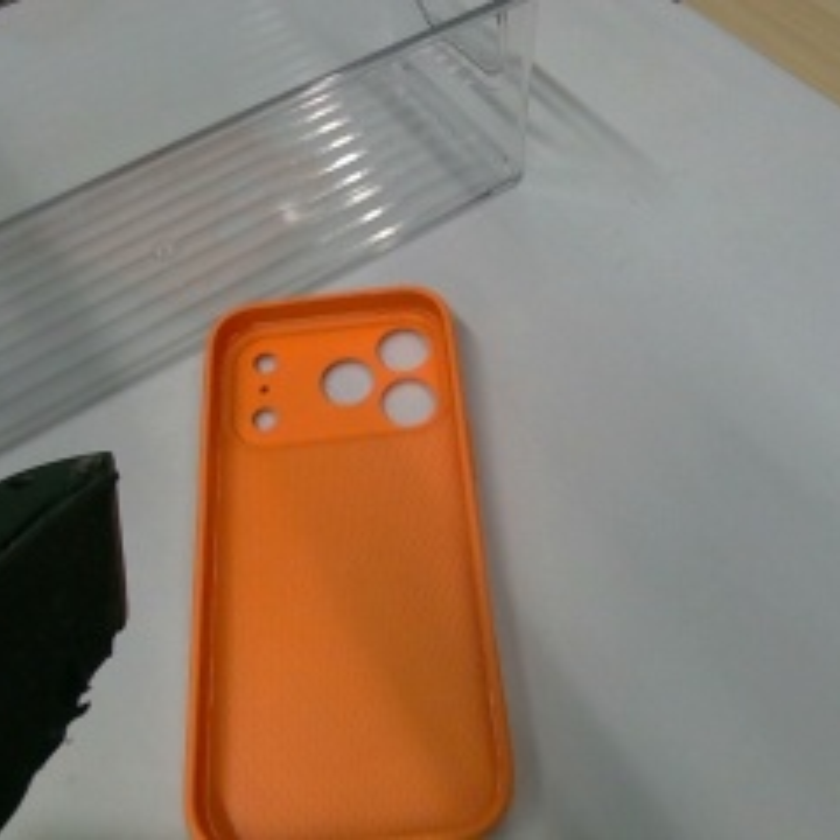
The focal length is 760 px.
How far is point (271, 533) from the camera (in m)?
0.214
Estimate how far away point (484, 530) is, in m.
0.210
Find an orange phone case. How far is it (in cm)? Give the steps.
Location: (351, 579)
Endpoints: (197, 563), (484, 563)
Apparent span = 484 - 197 = 287 px
True span ≈ 7.8 cm
Depth = focal length · true span / apparent span = 760 · 7.8 / 287 = 20.7 cm
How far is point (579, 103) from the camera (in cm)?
29.6
